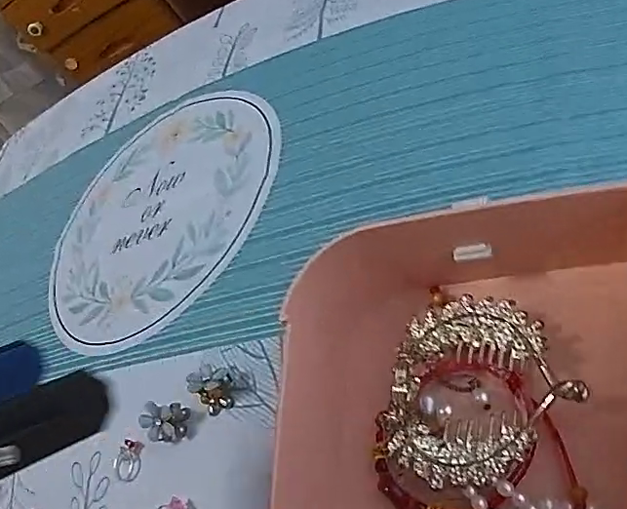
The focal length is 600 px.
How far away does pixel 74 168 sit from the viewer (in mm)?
506

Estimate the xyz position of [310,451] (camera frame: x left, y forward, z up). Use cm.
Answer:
(0.2, 20.5, -7.0)

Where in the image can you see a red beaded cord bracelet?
[420,495]

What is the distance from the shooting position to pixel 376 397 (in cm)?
23.0

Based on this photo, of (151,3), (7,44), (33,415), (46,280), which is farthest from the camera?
(7,44)

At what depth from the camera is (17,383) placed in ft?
0.65

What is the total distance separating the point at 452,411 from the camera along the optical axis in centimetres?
20.5

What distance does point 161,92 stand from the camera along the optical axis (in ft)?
1.62

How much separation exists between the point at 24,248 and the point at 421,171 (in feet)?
1.18

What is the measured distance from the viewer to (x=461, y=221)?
210 millimetres

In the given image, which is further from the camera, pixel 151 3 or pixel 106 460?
pixel 151 3

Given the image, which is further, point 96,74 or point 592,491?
point 96,74

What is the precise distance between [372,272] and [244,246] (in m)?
0.11

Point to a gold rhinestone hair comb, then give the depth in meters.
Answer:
[469, 334], 0.214 meters

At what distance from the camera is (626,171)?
0.24m

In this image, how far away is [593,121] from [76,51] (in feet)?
3.96

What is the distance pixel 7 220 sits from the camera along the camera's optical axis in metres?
0.54

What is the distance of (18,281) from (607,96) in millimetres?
445

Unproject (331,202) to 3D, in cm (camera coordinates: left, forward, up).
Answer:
(-0.9, 31.3, 2.7)
